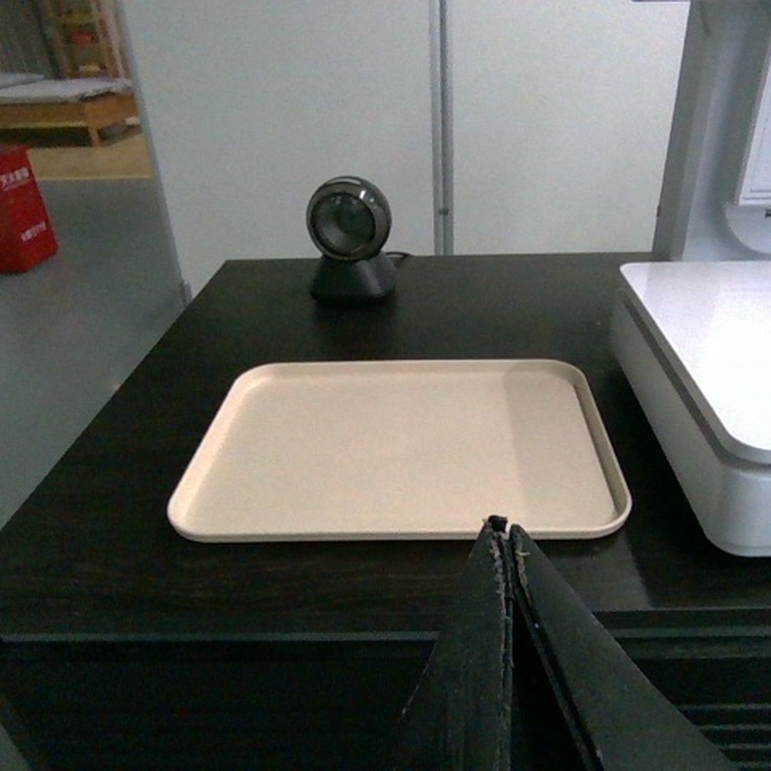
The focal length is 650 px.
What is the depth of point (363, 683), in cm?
38.6
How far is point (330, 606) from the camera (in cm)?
37.2
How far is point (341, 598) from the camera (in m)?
0.38
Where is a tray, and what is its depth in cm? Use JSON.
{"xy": [328, 450], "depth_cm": 49.5}
